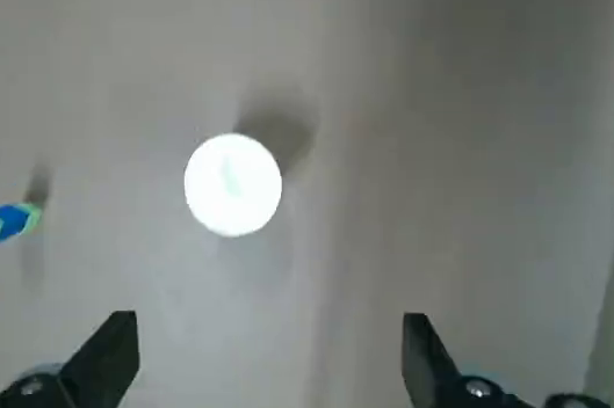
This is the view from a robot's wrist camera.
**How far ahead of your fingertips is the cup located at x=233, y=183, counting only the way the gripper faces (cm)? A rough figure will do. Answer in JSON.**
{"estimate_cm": 19}

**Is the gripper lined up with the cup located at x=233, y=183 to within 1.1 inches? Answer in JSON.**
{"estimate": false}

